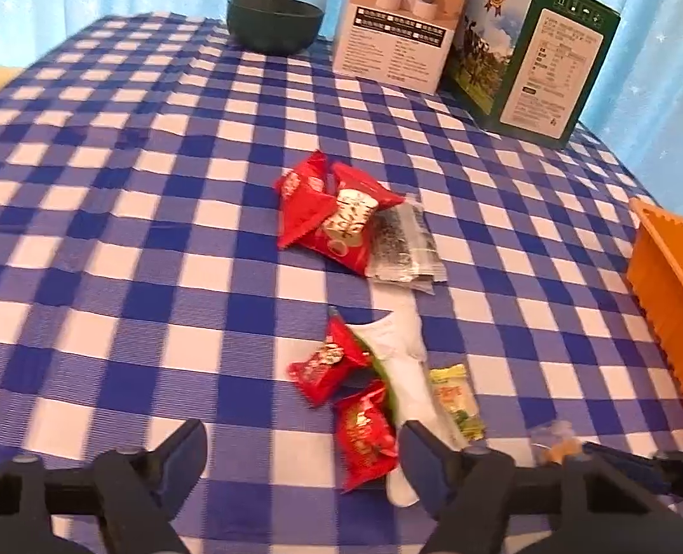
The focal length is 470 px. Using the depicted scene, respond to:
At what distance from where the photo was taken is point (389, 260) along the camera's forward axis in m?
0.290

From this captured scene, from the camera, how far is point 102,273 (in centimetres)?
24.7

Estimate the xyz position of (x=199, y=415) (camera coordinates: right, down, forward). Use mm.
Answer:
(-65, 64, 204)

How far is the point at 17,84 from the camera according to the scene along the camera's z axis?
38.3 centimetres

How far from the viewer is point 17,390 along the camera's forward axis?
183 millimetres

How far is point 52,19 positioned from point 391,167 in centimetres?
96.1

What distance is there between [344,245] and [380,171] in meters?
0.124

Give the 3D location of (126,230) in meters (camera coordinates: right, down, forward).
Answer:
(-0.134, -0.031, 0.276)

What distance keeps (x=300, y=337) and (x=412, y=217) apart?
0.401 ft

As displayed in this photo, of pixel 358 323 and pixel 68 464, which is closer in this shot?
pixel 68 464

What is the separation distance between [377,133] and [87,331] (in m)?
0.324

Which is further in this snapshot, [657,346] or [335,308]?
[657,346]

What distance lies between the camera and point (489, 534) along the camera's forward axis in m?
0.065

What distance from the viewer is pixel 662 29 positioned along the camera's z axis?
0.653 metres

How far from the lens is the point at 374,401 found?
0.674 ft

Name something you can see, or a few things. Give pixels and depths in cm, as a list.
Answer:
- silver-black packet (403, 242): 29.9 cm
- yellow-green packet (455, 403): 23.0 cm
- tabletop (63, 292): 23.0 cm
- white pouch (403, 356): 23.1 cm
- small red pack (365, 438): 19.3 cm

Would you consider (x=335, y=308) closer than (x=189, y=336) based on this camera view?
No

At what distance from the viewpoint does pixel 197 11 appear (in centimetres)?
80.8
